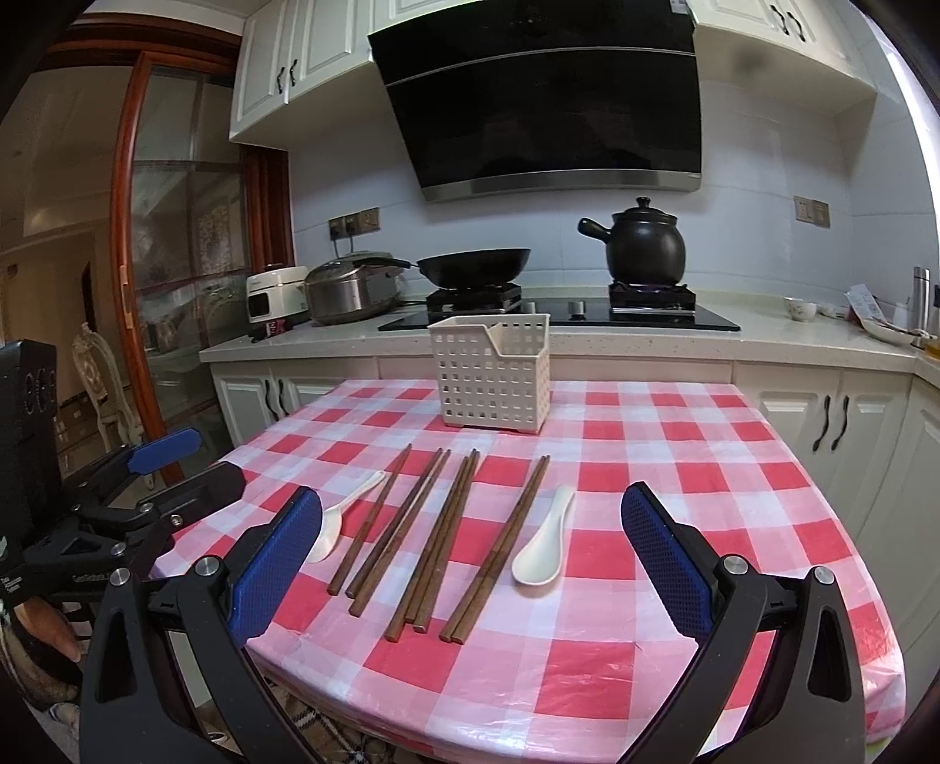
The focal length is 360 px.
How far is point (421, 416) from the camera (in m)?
0.57
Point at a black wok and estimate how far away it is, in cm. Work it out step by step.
Position in the image: (477, 269)
Endpoints: (423, 275), (525, 264)
Size in the image = √((525 - 423)² + (275 - 264)²) = 103 px
Actual size ≈ 26.2 cm
Distance from the camera = focal length × actual size / size in the image = 360 × 26.2 / 103 = 91.6 cm
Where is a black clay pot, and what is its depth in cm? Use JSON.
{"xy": [644, 243], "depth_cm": 71.0}
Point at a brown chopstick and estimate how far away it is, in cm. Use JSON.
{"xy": [344, 569], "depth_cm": 26.4}
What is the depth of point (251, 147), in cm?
115.9
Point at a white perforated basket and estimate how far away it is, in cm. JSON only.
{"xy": [491, 362], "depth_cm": 46.0}
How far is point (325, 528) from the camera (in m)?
0.29
